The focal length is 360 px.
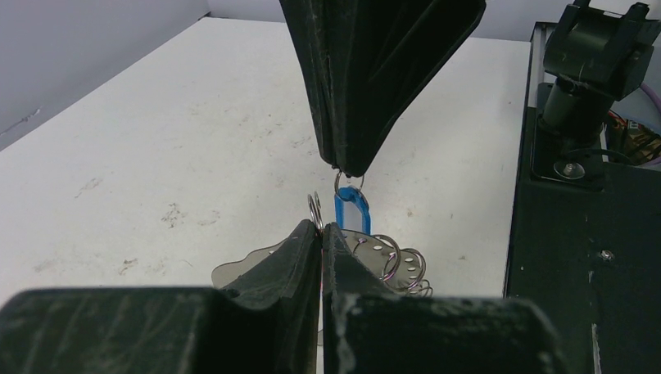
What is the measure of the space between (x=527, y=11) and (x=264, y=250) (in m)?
0.622

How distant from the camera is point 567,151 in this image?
399 mm

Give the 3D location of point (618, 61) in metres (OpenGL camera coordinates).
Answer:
(0.262, 0.114, -0.315)

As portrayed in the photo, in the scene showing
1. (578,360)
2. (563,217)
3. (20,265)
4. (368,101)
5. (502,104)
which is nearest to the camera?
(368,101)

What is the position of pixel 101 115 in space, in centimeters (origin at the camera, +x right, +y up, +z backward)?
(-37.1, 11.6, -57.3)

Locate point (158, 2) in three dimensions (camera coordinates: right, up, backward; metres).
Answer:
(-0.372, 0.399, -0.764)

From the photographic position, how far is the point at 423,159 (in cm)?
42.7

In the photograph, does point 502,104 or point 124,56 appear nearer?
point 502,104

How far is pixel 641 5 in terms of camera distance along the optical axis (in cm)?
29.4

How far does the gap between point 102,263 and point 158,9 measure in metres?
0.631

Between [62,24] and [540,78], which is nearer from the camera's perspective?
[540,78]

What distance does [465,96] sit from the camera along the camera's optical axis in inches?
20.00

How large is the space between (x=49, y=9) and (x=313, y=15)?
27.79 inches

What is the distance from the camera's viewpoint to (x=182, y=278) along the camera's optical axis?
346 mm

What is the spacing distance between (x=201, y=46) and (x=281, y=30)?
16.8cm

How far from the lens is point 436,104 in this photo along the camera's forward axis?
0.503m

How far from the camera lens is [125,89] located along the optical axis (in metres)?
0.627

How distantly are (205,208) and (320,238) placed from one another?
30.6 centimetres

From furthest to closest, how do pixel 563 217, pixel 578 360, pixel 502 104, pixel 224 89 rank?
1. pixel 224 89
2. pixel 502 104
3. pixel 563 217
4. pixel 578 360

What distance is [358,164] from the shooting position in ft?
0.449

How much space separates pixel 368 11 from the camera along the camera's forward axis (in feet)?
0.339

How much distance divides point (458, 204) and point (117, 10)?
0.731m
